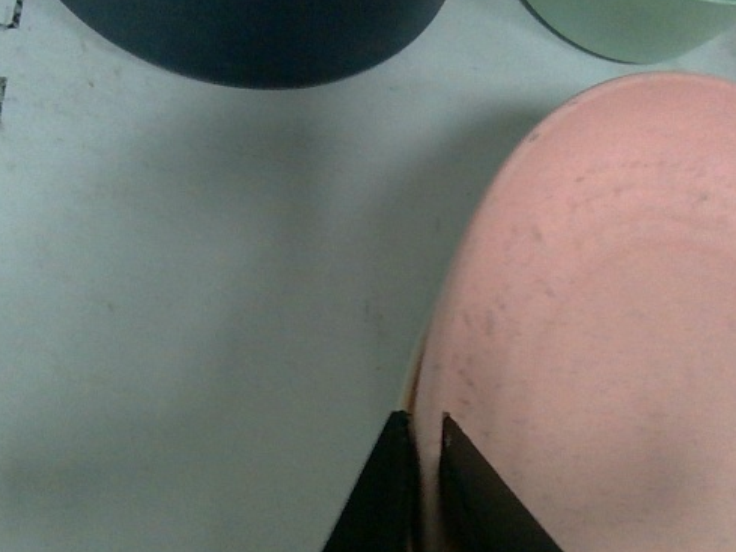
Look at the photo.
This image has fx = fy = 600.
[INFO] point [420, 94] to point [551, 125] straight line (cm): 8.9
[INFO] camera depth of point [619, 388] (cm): 15.1
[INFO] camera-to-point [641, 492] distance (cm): 14.3
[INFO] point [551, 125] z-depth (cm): 13.9
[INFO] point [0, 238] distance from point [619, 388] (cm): 16.9
